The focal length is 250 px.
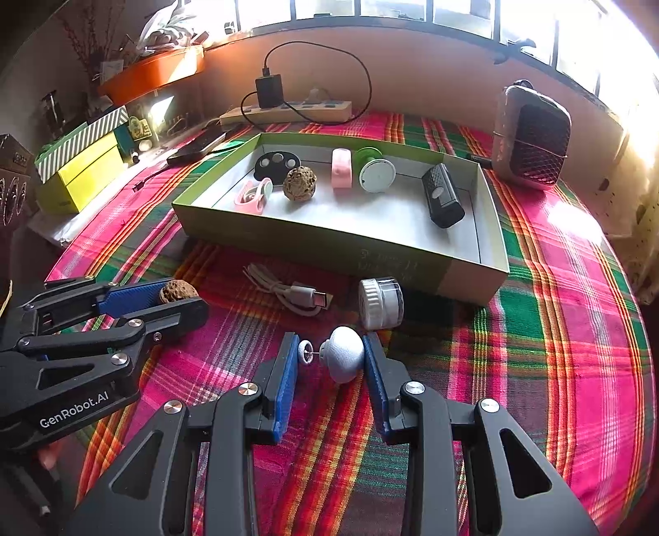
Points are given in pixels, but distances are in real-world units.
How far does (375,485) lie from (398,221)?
18.1 cm

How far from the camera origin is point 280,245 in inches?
6.41

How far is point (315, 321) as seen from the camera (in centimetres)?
14.3

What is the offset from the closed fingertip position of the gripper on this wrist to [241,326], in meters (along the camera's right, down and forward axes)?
(-0.052, -0.007, 0.014)

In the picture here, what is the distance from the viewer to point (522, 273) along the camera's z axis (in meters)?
0.157

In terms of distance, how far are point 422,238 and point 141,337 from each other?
18.9 centimetres

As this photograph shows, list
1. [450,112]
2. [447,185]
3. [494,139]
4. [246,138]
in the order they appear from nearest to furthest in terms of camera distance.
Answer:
1. [447,185]
2. [494,139]
3. [246,138]
4. [450,112]

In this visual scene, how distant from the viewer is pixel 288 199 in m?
0.219

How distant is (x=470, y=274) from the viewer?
0.415 ft

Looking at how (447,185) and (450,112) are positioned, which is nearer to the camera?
(447,185)

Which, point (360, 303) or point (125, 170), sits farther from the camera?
point (125, 170)

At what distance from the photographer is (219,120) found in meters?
0.442

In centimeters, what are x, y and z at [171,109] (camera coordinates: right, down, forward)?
(-35.3, -37.7, 39.8)

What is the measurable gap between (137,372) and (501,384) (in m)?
0.177

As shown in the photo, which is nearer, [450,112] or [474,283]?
[474,283]

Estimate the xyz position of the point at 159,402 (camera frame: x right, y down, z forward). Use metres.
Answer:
(-0.098, 0.073, 0.110)

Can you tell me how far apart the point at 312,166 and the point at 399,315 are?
0.653 feet

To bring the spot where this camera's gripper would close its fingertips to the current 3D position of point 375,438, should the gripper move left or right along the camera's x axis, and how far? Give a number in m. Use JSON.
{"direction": "right", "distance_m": 0.022}

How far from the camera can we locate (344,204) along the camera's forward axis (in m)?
0.210

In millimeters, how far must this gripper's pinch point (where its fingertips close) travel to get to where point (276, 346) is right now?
30

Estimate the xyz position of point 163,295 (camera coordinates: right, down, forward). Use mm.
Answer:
(-97, 11, 128)

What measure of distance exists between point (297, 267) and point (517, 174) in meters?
0.292

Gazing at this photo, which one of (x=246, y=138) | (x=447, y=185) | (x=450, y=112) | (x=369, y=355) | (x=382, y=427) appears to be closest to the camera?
(x=382, y=427)

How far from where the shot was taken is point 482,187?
7.17 inches

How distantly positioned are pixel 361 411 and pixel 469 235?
0.158m

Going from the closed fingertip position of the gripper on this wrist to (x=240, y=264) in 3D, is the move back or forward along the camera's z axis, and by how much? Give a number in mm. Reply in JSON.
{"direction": "forward", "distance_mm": 44}

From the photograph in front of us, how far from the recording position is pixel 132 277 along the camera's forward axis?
0.563ft
